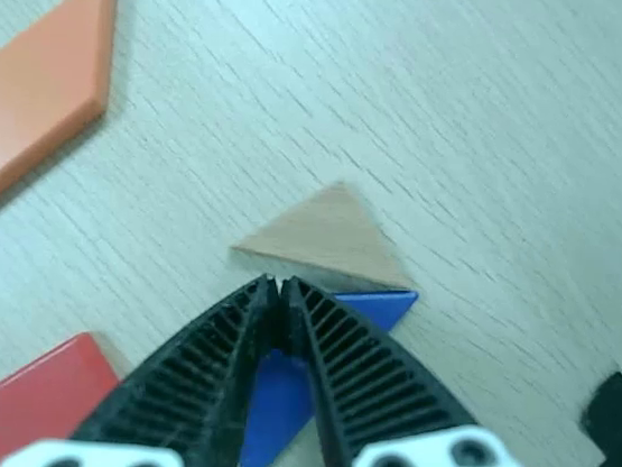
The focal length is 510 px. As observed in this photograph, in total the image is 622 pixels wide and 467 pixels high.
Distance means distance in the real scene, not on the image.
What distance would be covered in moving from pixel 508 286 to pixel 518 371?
0.081 feet

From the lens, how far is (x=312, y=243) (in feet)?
0.474

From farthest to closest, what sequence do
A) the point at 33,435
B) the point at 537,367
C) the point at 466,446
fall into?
the point at 537,367
the point at 33,435
the point at 466,446

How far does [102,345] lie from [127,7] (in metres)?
0.095

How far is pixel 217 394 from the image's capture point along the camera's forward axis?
9.4cm

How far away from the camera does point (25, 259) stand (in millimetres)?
137

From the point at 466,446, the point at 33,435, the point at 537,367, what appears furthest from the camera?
the point at 537,367

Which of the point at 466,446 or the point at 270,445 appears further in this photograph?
the point at 270,445

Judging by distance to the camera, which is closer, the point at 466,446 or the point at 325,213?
the point at 466,446

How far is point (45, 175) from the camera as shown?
0.456 ft

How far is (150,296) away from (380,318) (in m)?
0.064

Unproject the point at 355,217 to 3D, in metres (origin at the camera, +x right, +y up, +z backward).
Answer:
(0.013, 0.005, -0.149)

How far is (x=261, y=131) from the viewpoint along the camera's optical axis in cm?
14.8

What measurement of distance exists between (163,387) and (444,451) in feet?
0.162

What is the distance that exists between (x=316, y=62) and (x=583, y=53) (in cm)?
8.6

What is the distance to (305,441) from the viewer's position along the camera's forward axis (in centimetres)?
14.3

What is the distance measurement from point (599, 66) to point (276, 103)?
105mm

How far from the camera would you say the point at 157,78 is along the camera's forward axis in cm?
14.5

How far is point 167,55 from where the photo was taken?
0.146 meters

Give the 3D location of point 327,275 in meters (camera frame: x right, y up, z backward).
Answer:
(0.005, -0.012, -0.146)

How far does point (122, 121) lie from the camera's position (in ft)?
0.469

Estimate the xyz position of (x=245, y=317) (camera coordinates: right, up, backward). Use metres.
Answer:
(-0.015, -0.019, -0.114)

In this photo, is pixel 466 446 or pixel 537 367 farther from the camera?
pixel 537 367
